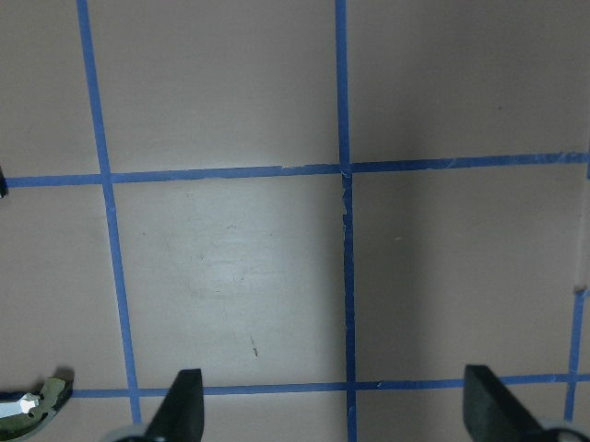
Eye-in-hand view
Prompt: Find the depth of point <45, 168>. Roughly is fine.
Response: 43 centimeters, roughly.

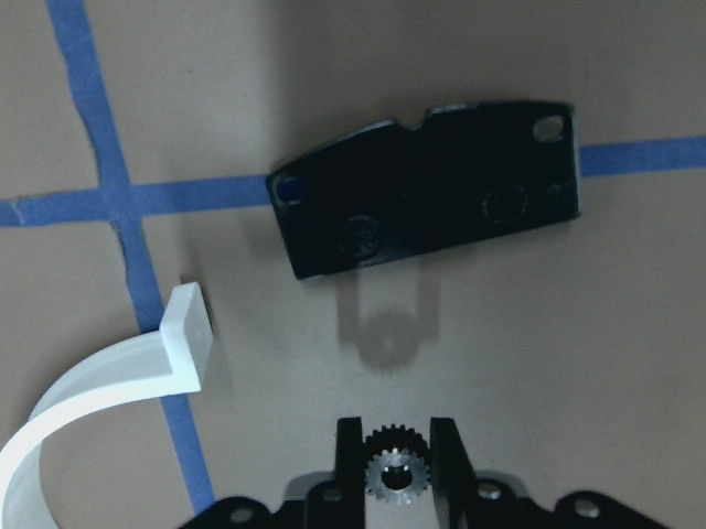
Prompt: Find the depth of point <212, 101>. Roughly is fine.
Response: 14 centimeters, roughly.

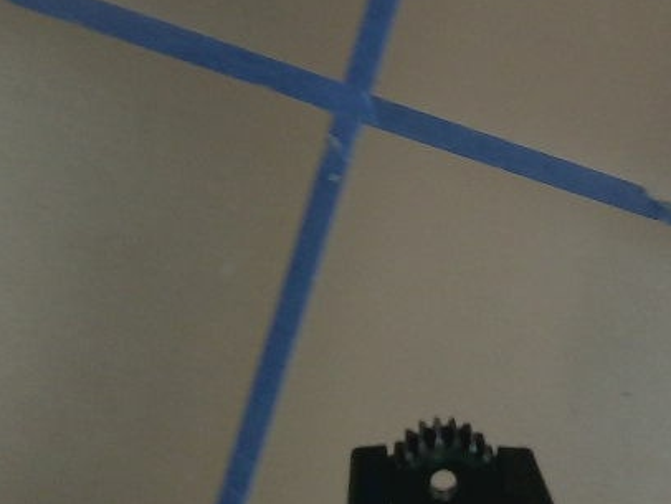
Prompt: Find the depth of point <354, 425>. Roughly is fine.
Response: 28 centimeters, roughly.

